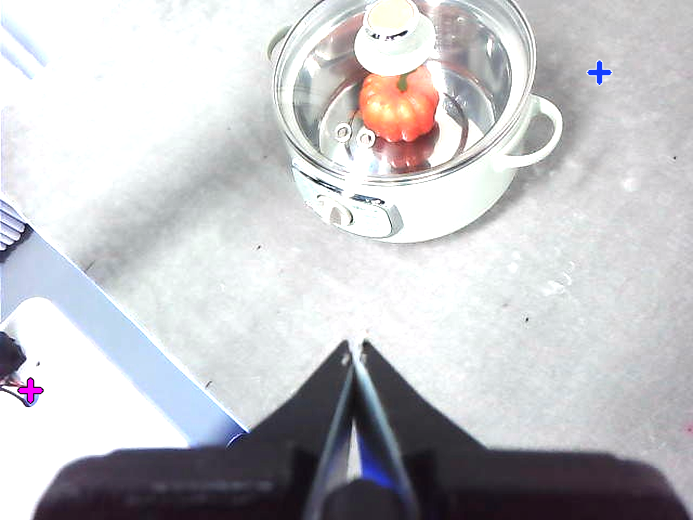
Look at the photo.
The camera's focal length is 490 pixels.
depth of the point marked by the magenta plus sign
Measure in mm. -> 530
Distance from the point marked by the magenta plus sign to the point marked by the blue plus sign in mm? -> 733
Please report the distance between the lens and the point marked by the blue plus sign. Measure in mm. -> 573
